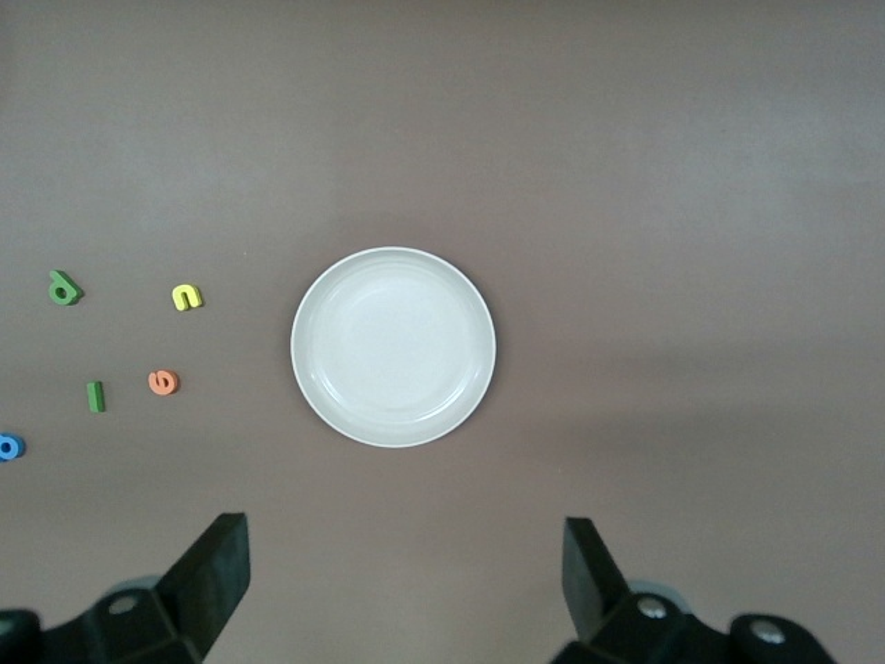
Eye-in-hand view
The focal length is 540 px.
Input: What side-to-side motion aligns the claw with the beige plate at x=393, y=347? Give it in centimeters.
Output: Best guess: 3.9 centimeters to the left.
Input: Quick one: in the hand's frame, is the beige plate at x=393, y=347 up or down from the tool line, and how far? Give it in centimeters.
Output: Around 0.2 centimeters up, I think.
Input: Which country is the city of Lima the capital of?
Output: Lima is the capital of Peru.
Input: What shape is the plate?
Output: Round, like a circle
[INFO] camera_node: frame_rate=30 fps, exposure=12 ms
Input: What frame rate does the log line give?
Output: The log line gives a frame rate of 30 fps.
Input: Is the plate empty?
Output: Yes, there is nothing on the plate.
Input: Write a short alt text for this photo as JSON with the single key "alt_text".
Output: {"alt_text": "A white plate on a plain surface with small colourful letters to its left and two dark gripper fingers below"}
